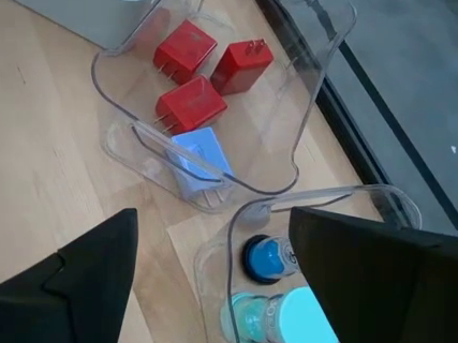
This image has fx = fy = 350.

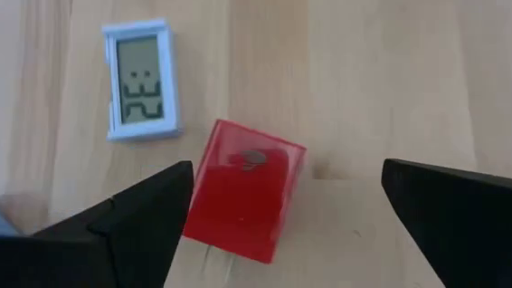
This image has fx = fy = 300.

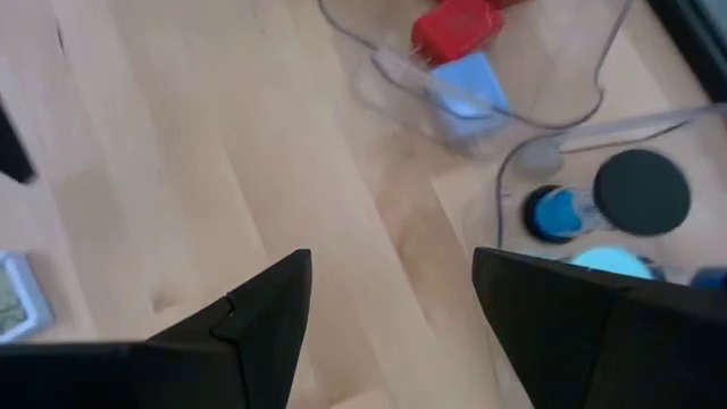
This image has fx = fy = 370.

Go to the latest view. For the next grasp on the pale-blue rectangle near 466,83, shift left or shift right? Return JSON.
{"answer": "right"}

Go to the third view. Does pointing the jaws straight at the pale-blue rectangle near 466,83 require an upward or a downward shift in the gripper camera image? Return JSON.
{"answer": "up"}

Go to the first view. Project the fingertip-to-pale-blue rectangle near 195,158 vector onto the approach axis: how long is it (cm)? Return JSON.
{"answer_cm": 13.4}

